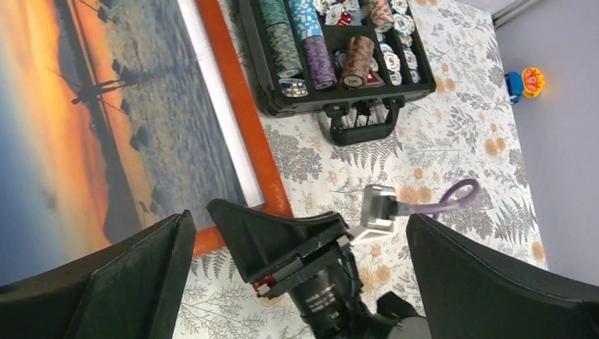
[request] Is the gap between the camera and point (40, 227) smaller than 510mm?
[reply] yep
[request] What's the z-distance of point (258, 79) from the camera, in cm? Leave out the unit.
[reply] 52.5
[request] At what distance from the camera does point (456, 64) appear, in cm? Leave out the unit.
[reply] 80.0
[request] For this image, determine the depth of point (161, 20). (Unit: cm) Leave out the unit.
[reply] 43.8
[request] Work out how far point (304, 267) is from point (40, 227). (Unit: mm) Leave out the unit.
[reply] 263
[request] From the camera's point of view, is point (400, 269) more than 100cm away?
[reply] nope
